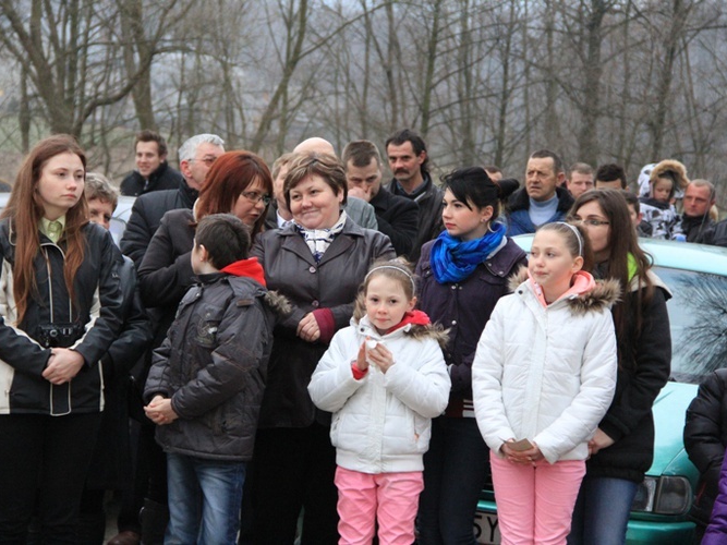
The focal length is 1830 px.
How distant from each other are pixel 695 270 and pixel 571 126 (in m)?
18.8

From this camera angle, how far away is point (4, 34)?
25.4 meters

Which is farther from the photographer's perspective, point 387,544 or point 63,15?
point 63,15

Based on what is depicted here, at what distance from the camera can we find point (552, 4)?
95.6ft

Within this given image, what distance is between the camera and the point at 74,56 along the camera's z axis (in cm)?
2616

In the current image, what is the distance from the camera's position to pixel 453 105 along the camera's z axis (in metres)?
31.8

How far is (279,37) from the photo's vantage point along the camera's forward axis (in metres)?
33.3

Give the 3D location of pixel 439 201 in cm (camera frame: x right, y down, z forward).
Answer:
(54, -51, 1300)

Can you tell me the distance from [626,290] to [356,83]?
25.4 meters

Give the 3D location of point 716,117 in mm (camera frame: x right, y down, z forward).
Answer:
(5353, -2354, 27722)

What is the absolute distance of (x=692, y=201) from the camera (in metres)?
17.9

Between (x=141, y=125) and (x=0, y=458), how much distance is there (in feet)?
72.0

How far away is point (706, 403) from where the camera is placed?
8.66 metres

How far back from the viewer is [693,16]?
27.2 m

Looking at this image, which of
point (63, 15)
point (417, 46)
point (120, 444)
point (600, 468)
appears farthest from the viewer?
point (417, 46)

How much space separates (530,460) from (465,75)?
2427 centimetres

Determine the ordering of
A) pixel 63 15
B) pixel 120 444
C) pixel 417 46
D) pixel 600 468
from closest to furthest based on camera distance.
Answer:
1. pixel 600 468
2. pixel 120 444
3. pixel 63 15
4. pixel 417 46

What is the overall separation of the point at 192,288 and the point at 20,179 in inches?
37.5

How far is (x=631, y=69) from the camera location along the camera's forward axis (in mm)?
27660

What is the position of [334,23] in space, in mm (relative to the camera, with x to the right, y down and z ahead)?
(-534, -4516, 33120)

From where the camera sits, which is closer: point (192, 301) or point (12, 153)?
point (192, 301)

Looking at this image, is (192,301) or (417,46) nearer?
(192,301)

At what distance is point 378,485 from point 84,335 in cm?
151
